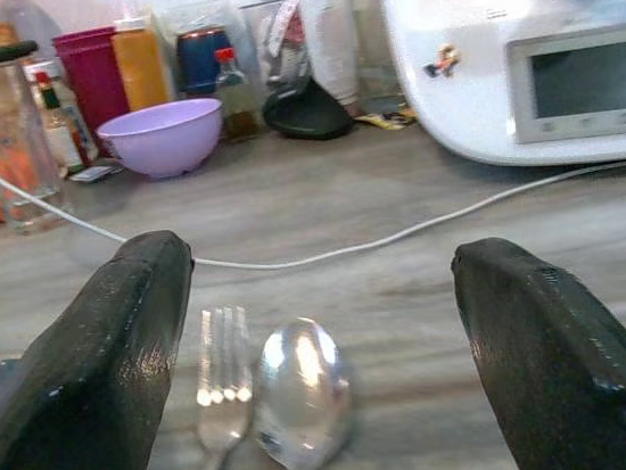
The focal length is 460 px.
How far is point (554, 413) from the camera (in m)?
0.068
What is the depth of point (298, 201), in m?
0.400
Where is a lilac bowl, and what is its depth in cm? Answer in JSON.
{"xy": [165, 140], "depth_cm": 48.6}
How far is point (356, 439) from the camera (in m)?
0.181
